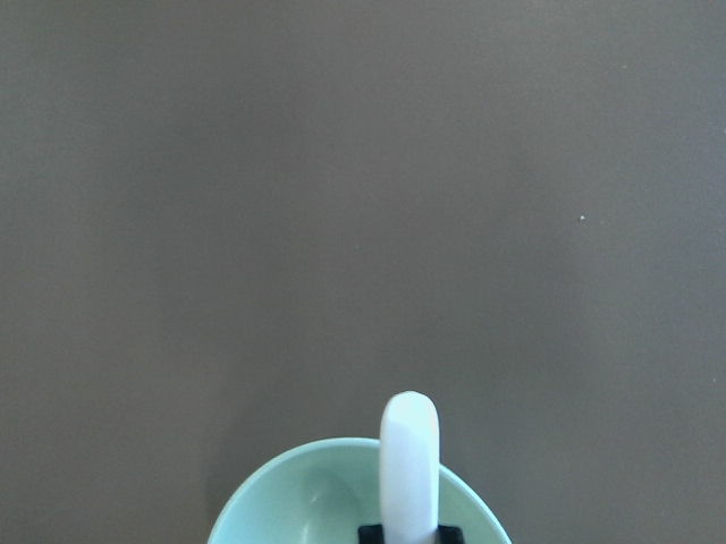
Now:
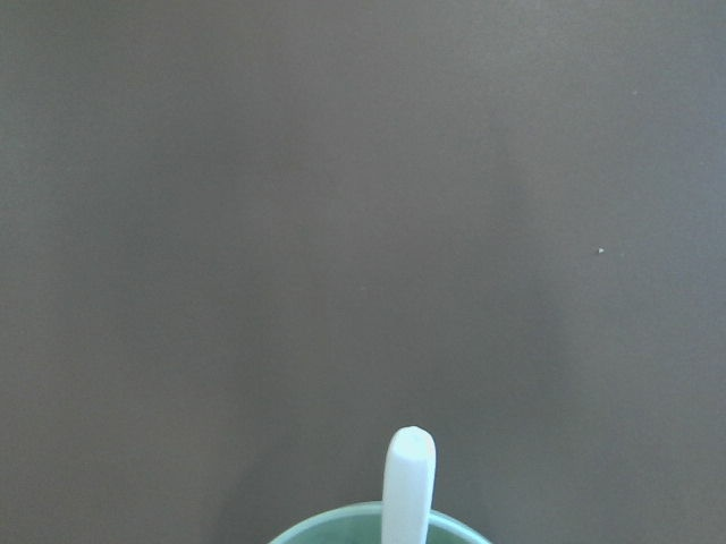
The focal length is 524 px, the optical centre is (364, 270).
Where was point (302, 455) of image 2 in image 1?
[296, 396]
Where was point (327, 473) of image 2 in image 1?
[318, 414]
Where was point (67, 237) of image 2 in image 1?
[86, 190]
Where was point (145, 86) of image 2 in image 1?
[162, 49]
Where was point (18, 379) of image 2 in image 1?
[40, 319]
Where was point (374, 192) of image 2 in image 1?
[373, 155]
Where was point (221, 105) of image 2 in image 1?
[232, 69]
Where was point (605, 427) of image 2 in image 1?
[576, 382]
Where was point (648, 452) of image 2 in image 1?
[614, 407]
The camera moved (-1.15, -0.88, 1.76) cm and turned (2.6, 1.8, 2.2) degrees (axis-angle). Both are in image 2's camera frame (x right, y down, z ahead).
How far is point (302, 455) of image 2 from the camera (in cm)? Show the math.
Match in image 1: (296, 396)
Lens distortion: small
With the camera's turn undone = (296, 396) rotated by (-2.6, -1.8, -2.2) degrees = (284, 425)
Disparity in y = 425 - 455 = -30 px
Pixels from centre = 425 - 270 = 155 px
Depth = (focal length · move down - pixels from centre · move ahead) / disparity = (524 · (-0.88) - 155 · 1.76) / (-30) = (-461.12 - 272.8) / (-30) = -733.92 / (-30) = 24.5 cm
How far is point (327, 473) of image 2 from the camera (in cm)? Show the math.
Match in image 1: (318, 414)
Lens distortion: small
With the camera's turn undone = (318, 414) rotated by (-2.6, -1.8, -2.2) degrees = (307, 442)
Disparity in y = 442 - 473 = -31 px
Pixels from centre = 442 - 270 = 172 px
Depth = (focal length · move down - pixels from centre · move ahead) / disparity = (524 · (-0.88) - 172 · 1.76) / (-31) = (-461.12 - 302.72) / (-31) = -763.84 / (-31) = 24.6 cm
